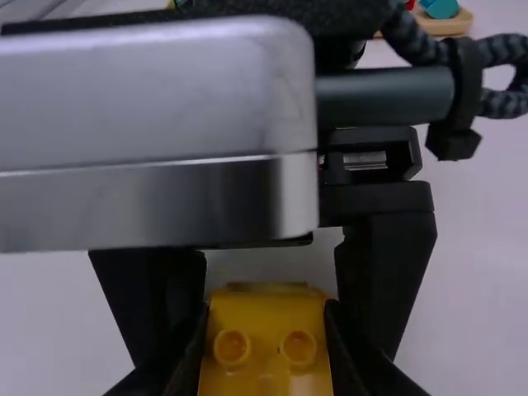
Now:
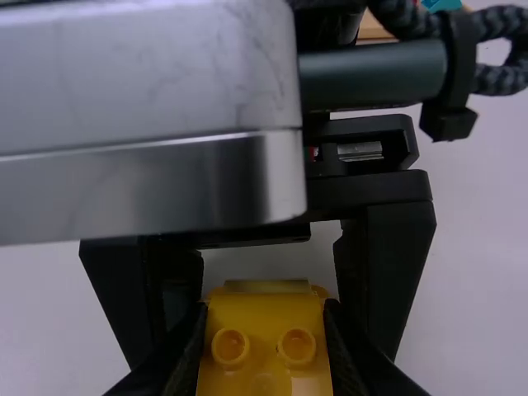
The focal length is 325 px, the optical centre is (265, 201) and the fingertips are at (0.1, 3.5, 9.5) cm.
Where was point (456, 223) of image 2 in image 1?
[455, 228]
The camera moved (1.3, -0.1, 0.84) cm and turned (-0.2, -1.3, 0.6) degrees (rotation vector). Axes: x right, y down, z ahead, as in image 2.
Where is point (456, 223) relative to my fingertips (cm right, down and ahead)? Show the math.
In image 1: (455, 228)
Lens distortion: small
Without the rotation = (455, 228) rotated by (0.2, 1.3, -0.6) degrees = (465, 225)
Shift in x = 465 - 456 = 9 px, too small to triangulate
Depth: about 17.0 cm
Right of the camera = (x - centre x) * depth / focal length = (456 - 265) * 17.0 / 325 = 10.0 cm
Down from the camera = (y - centre y) * depth / focal length = (223 - 201) * 17.0 / 325 = 1.2 cm
Offset = (right, down, depth) - fingertips = (10.0, 1.2, 17.0) - (0.1, 3.5, 9.5) = (9.9, -2.3, 7.5) cm
Would the fingertips close on that exact spot? no
